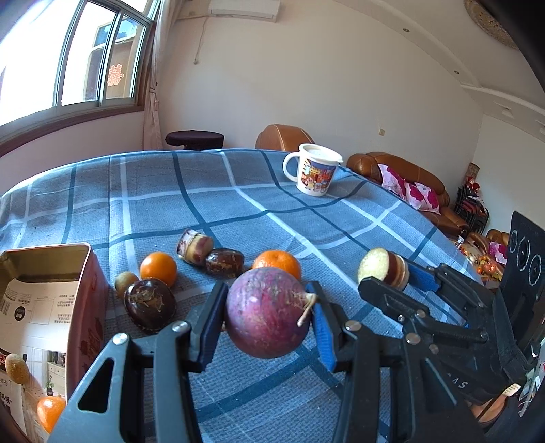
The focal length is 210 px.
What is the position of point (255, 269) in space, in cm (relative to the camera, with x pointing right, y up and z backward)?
(-0.6, -1.9, -10.9)

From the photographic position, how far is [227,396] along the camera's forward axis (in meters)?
0.110

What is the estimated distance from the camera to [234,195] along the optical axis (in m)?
0.377

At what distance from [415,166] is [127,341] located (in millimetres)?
3406

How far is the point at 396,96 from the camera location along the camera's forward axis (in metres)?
2.000

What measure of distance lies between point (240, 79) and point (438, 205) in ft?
10.202

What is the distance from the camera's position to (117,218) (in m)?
0.240

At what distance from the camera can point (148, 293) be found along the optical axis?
0.138m

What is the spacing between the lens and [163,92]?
1.827m

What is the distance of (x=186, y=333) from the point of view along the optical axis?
2.86 inches

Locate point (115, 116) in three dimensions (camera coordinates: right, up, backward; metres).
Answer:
(-1.305, 1.011, -1.234)

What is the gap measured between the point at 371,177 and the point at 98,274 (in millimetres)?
2609

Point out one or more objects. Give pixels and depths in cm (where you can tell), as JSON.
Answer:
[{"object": "dark brown fruit", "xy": [150, 303], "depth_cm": 13.4}, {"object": "checked tablecloth", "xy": [238, 204], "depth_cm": 34.6}, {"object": "open tin box", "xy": [51, 307]}, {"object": "small kiwi", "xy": [125, 283], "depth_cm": 14.4}, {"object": "lidded printed mug", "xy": [315, 174], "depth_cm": 42.1}, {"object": "round purple fruit", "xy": [266, 312], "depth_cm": 8.8}]

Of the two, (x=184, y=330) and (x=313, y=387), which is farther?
(x=313, y=387)

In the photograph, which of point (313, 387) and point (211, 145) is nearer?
point (313, 387)

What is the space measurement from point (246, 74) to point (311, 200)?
226.8cm

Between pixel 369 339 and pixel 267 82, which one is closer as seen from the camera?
pixel 369 339

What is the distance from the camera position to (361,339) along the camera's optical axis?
67 mm
